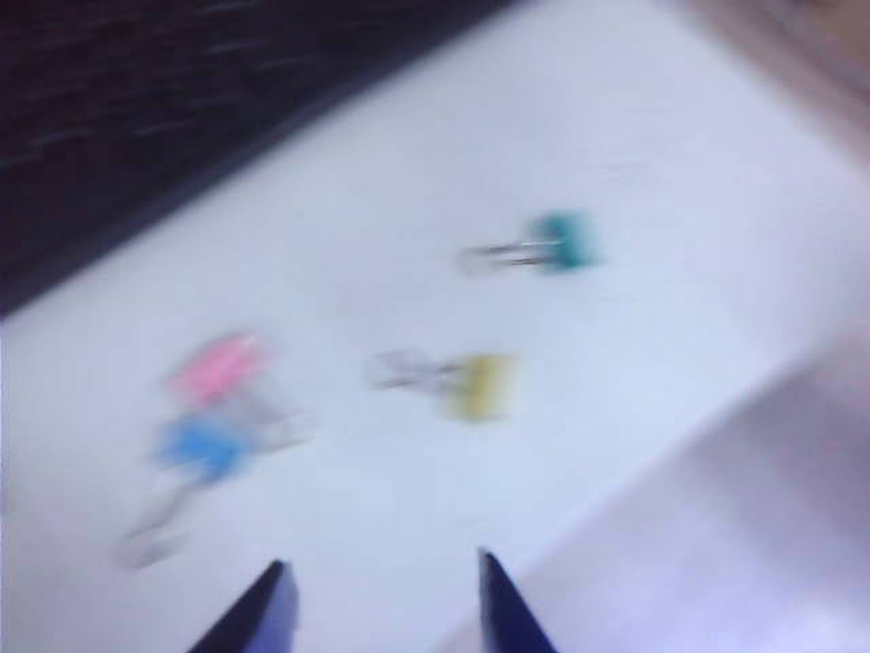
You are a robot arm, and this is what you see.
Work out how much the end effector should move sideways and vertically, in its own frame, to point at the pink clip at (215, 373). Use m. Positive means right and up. -0.079, -0.049
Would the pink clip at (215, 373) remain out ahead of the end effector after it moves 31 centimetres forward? no
